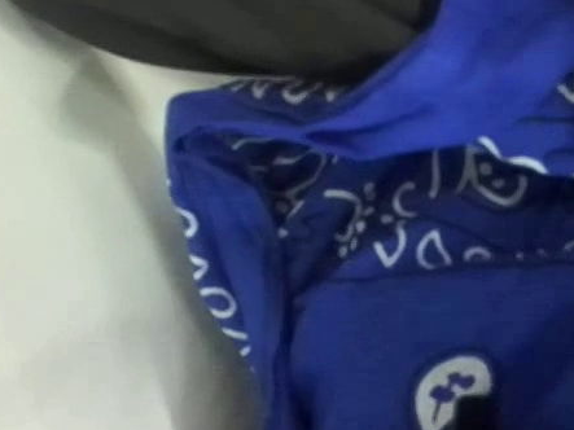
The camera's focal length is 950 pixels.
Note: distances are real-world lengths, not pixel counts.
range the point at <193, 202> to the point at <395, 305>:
4.6 cm
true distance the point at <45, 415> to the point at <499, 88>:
9.0 cm
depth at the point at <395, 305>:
16.5 cm
